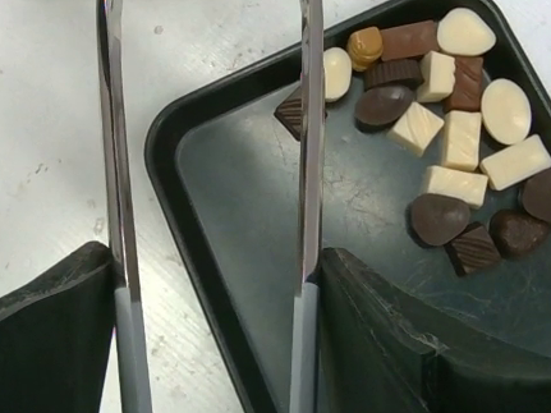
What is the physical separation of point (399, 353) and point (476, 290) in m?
0.294

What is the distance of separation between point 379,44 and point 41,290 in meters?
0.290

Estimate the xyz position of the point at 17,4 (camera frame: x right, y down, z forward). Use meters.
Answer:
(-0.195, -0.152, 0.397)

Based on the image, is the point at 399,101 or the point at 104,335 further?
the point at 399,101

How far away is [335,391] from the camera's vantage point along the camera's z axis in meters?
0.122

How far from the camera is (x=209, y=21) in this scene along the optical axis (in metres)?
0.384

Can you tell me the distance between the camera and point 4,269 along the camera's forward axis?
378 mm

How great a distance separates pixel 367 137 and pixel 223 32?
0.124 m

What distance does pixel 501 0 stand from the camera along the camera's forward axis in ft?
1.215

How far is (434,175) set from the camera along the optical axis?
349mm

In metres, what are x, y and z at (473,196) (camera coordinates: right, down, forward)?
(0.118, -0.006, 0.346)

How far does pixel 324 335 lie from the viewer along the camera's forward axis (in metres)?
0.137

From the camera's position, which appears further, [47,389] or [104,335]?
[104,335]

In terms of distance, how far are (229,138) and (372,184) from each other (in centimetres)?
9.9

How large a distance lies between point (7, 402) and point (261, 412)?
28.8 cm

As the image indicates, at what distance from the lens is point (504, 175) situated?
345 mm

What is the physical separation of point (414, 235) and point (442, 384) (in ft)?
0.992

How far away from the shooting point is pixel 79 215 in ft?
1.240

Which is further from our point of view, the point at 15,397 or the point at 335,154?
the point at 335,154

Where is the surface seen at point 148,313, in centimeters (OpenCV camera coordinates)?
(-8.5, 7.2, 36.9)

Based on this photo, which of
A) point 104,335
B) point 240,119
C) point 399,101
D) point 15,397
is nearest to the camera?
point 15,397

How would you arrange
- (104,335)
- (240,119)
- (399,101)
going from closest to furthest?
(104,335)
(399,101)
(240,119)

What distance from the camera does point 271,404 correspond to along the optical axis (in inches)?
13.91
